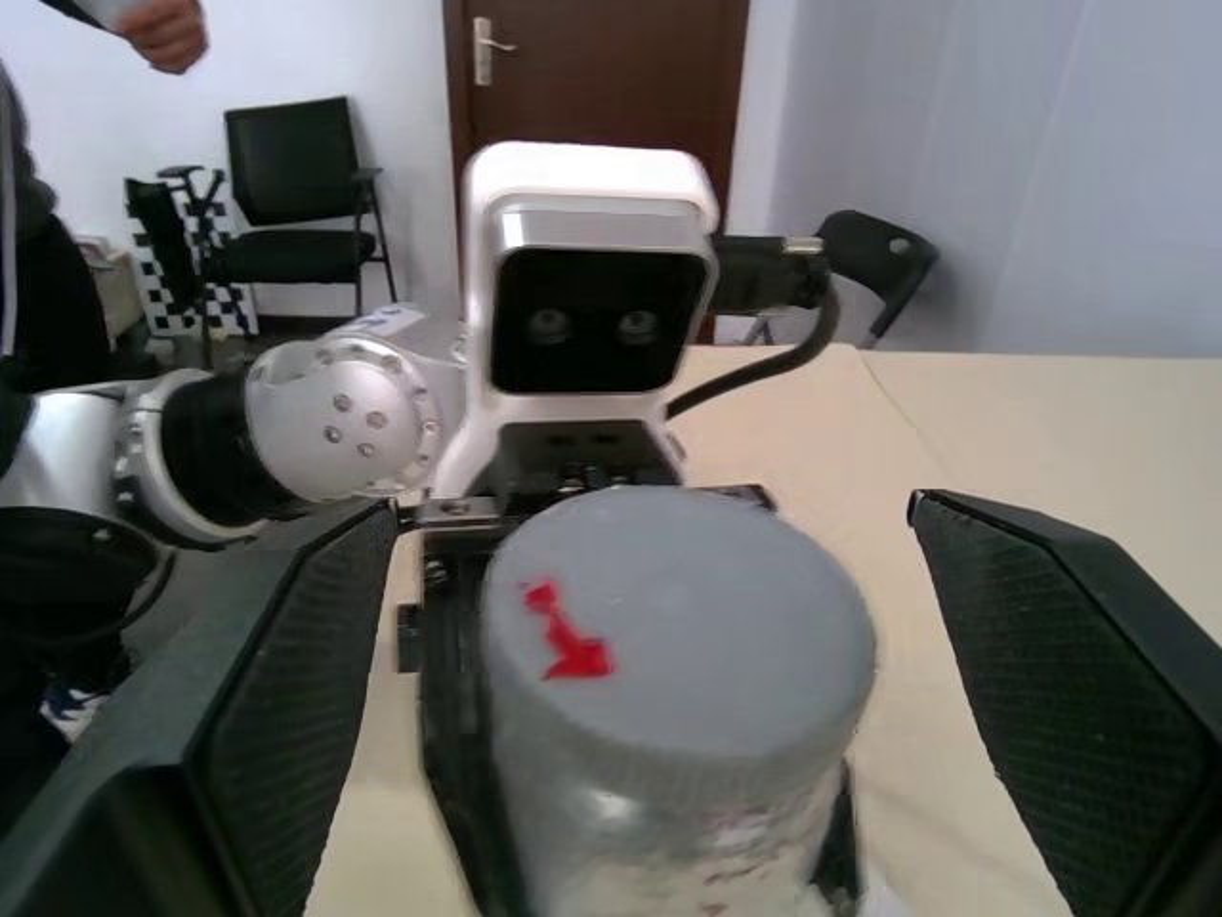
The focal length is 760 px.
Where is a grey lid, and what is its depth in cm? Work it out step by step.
Pixel: (732, 621)
Edge pixels: (484, 619), (872, 669)
Span in pixels = √((872 - 484)² + (669 - 619)²) = 391 px
Real span ≈ 4.2 cm
Distance = focal length × real span / span in pixels = 760 × 4.2 / 391 = 8.2 cm
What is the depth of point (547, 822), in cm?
8.6
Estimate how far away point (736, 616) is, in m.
0.082
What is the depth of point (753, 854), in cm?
8.1
